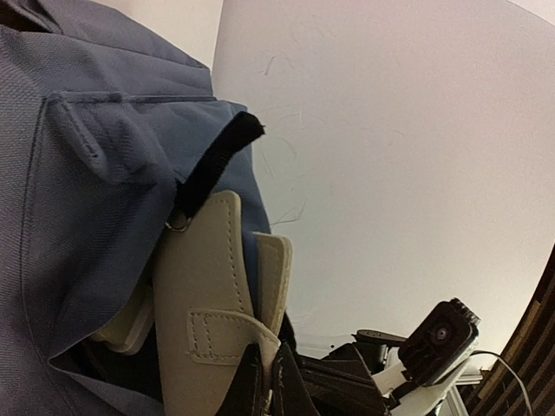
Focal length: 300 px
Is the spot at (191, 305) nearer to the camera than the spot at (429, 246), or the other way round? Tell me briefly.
The spot at (191, 305) is nearer the lens.
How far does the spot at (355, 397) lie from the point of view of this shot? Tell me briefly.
Roughly 13.3 centimetres.
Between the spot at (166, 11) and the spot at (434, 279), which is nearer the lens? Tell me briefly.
That's the spot at (166, 11).
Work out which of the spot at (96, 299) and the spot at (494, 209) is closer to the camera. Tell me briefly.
It looks like the spot at (96, 299) is nearer.
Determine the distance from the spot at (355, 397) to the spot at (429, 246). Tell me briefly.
58.9 centimetres or so.
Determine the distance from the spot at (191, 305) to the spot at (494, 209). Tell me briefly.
Approximately 74.4 centimetres.
